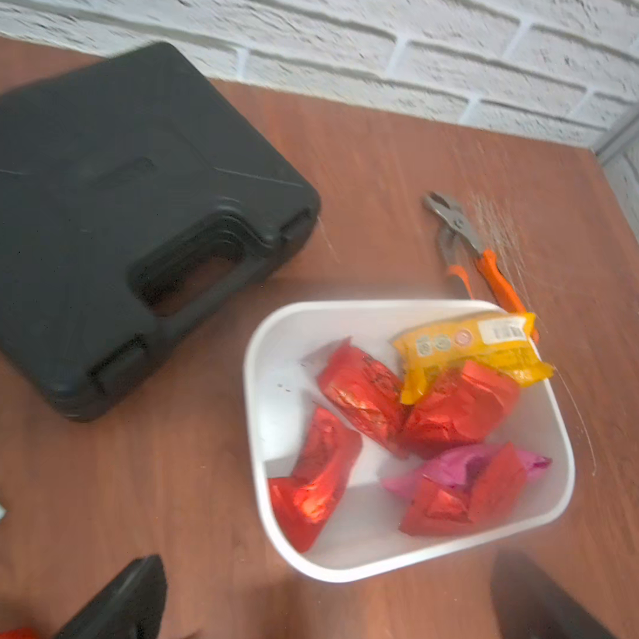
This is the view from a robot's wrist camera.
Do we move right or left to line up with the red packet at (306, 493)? Left
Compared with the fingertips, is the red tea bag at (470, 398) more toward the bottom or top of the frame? Top
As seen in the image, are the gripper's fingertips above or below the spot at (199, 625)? Above
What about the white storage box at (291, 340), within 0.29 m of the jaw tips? Yes
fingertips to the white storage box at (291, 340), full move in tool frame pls 0.031 m left, 0.043 m down, 0.201 m forward
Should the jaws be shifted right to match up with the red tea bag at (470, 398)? Yes
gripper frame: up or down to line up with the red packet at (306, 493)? Down
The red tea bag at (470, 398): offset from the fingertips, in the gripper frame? 0.103 m right, 0.080 m down, 0.182 m forward
